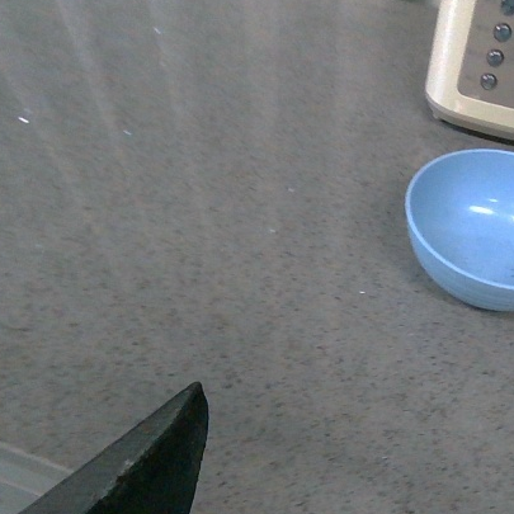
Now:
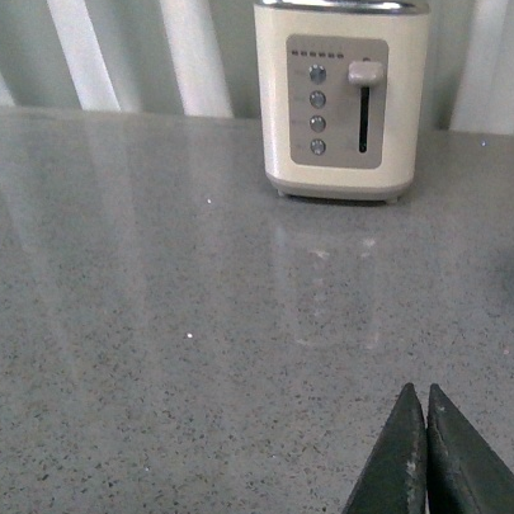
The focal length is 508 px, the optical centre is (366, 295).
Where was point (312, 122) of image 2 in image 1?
[490, 55]
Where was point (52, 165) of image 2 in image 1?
[216, 42]
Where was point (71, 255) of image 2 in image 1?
[236, 160]
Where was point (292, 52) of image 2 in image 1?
out of view
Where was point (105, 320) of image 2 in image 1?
[267, 241]
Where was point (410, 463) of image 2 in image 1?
on the gripper
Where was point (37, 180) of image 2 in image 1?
[203, 60]
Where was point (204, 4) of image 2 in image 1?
out of view
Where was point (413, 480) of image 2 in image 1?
on the gripper
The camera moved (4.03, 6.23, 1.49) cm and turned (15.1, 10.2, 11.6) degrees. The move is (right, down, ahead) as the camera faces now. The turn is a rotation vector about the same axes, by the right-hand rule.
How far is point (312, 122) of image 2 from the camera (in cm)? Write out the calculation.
Same point in image 1: (490, 55)
Lens distortion: small
Corrected for the turn = (490, 55) rotated by (-15.1, -10.2, -11.6) degrees = (358, 197)
Parallax in y = 197 - 122 = 75 px
Pixels from centre = 197 - 295 = -98 px
Depth = (focal length × move down - pixels from centre × move ahead) / parallax = (508 × 6.23 - (-98) × 1.49) / 75 = (3164.84 - (-146.02)) / 75 = 3310.86 / 75 = 44.1 cm
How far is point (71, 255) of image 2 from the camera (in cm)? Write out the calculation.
Same point in image 1: (236, 160)
Lens distortion: small
Corrected for the turn = (236, 160) rotated by (-15.1, -10.2, -11.6) degrees = (127, 331)
Parallax in y = 331 - 255 = 76 px
Pixels from centre = 331 - 295 = 36 px
Depth = (focal length × move down - pixels from centre × move ahead) / parallax = (508 × 6.23 - 36 × 1.49) / 76 = (3164.84 - 53.64) / 76 = 3111.2 / 76 = 40.9 cm
